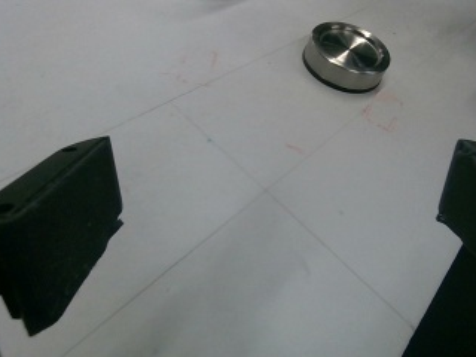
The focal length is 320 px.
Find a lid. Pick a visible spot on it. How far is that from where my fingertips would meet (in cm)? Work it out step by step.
Where the fingertips would meet: at (274, 164), depth: about 10.8 cm
Lid: at (345, 55), depth: about 26.4 cm
Ahead = object depth - fingertip depth = 26.4 - 10.8 = 15.6 cm
Right of the fingertips: about 6.5 cm
Down from the fingertips: about -9.6 cm
Total distance = sqrt(ahead^2 + right^2 + down^2) = sqrt(15.6^2 + 6.5^2 + (-9.6)^2) = 19.4 cm
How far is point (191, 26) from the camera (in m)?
0.27
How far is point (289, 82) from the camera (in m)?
0.26
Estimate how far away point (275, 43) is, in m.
0.28
